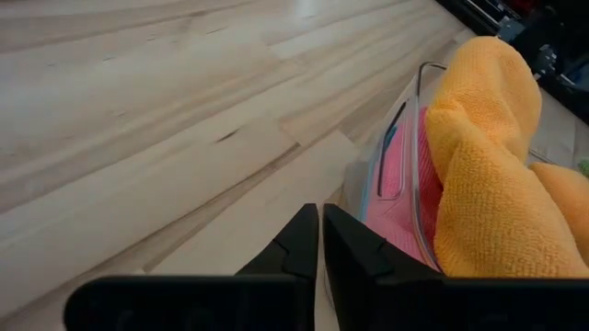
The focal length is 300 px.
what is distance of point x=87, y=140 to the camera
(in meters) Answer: 0.195
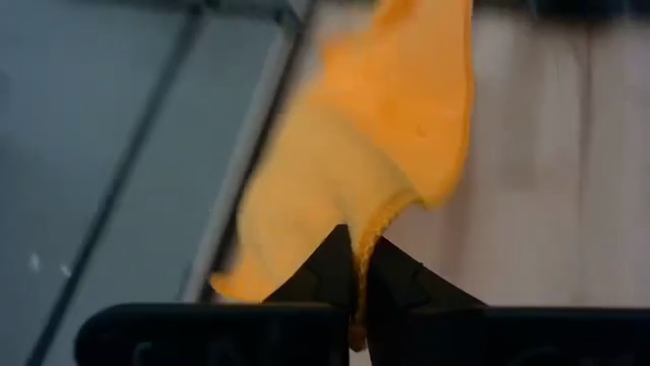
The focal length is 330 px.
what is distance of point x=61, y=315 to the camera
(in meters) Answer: 0.443
